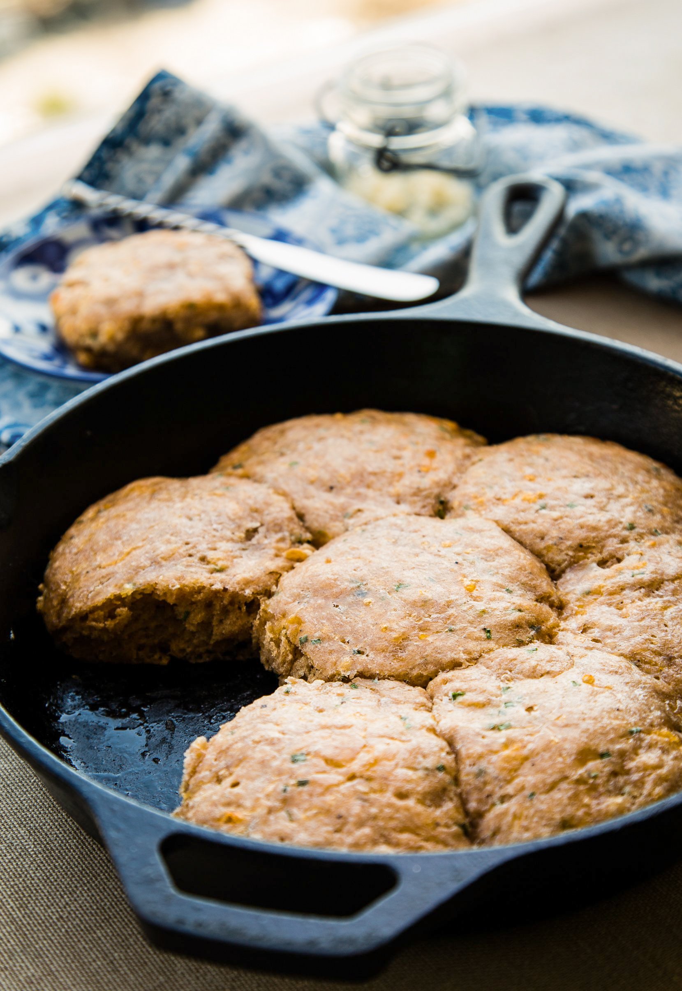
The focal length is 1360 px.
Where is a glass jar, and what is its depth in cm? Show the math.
Pixel: (405, 136)
Edges: (380, 52), (437, 235)
Span in the image = √((437 − 380)² + (235 − 52)²) = 192 px
Physical span ≈ 8.6 cm
Distance from the camera = focal length × physical span / span in the image = 1360 × 8.6 / 192 = 60.9 cm
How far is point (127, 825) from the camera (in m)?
0.31
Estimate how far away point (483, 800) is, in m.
0.34
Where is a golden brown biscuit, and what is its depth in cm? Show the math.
Pixel: (405, 603)
Edges: (256, 629), (547, 576)
Span in the image = √((547 − 256)² + (629 − 576)²) = 296 px
Physical span ≈ 8.5 cm
Distance from the camera = focal length × physical span / span in the image = 1360 × 8.5 / 296 = 39.1 cm
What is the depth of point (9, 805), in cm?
39.9
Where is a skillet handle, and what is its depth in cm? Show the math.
Pixel: (280, 874)
Edges: (116, 868), (512, 856)
Span in the image = √((512 − 116)² + (868 − 856)²) = 396 px
Physical span ≈ 8.8 cm
Distance from the camera = focal length × physical span / span in the image = 1360 × 8.8 / 396 = 30.2 cm
